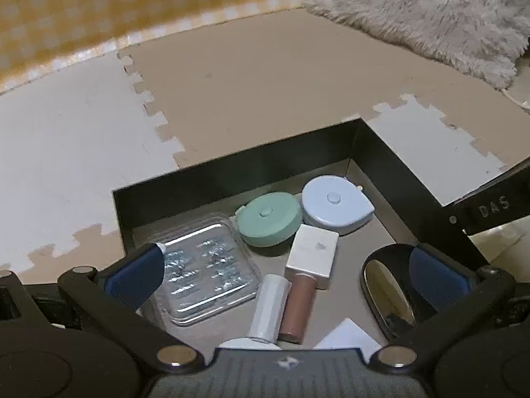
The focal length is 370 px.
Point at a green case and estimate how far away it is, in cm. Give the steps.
Location: (270, 219)
Edge pixels: (240, 233), (300, 206)
Size in the image = √((300 − 240)² + (233 − 206)²) = 66 px
Physical size ≈ 4.9 cm
Distance = focal length × physical size ÷ size in the image = 370 × 4.9 ÷ 66 = 27.5 cm
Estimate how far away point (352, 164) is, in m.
0.318
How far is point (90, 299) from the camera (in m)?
0.076
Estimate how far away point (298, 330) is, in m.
0.219
